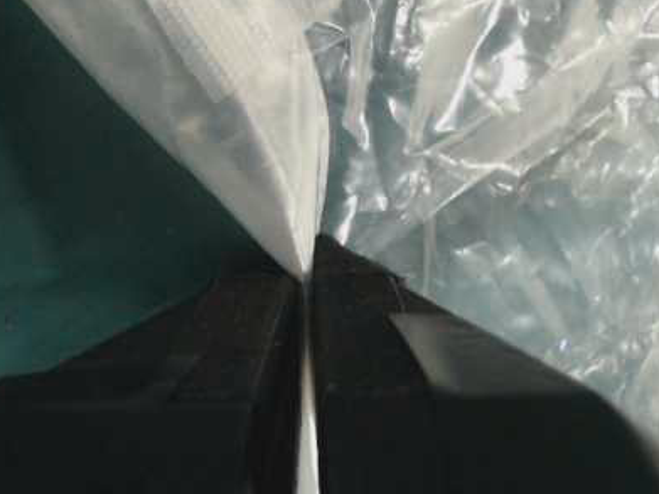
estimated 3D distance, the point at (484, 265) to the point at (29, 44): 82 mm
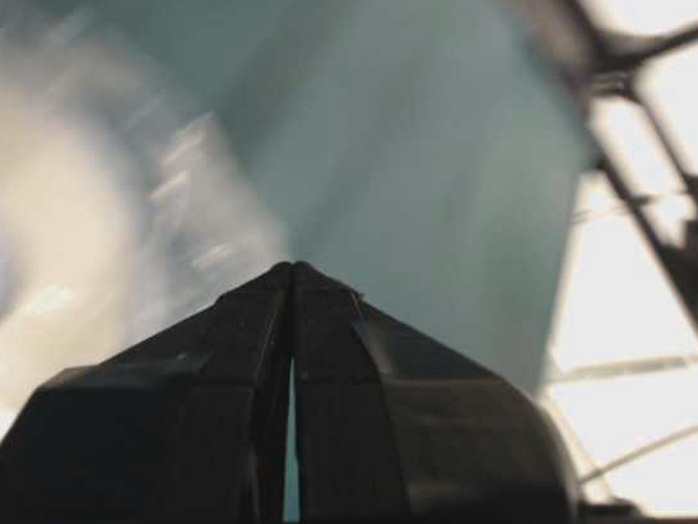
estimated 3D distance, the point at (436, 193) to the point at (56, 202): 267 mm
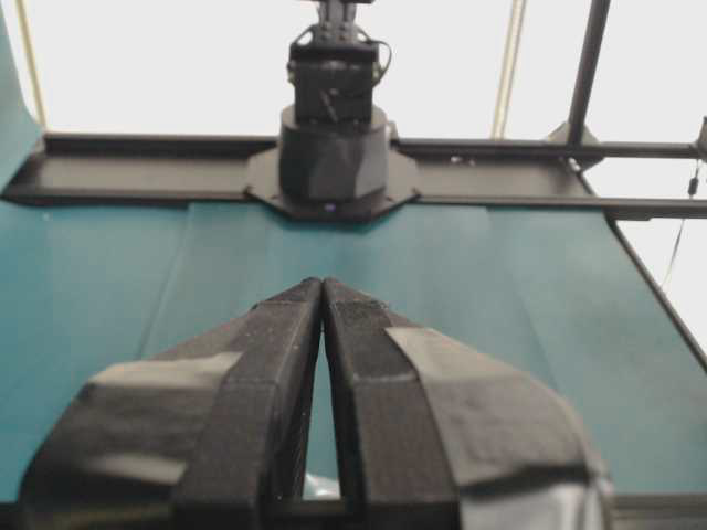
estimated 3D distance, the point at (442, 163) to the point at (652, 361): 350 mm
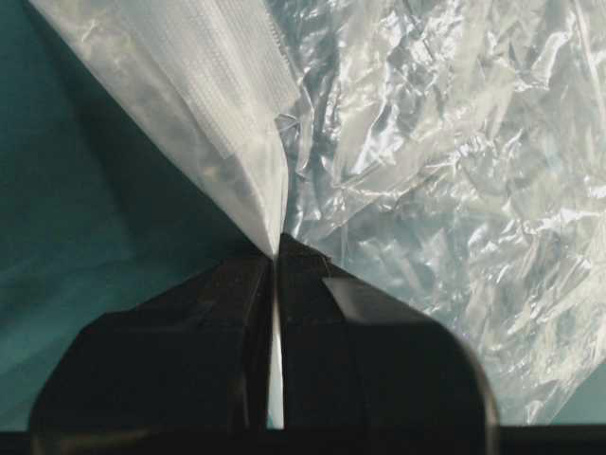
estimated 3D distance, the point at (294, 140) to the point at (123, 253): 60 mm
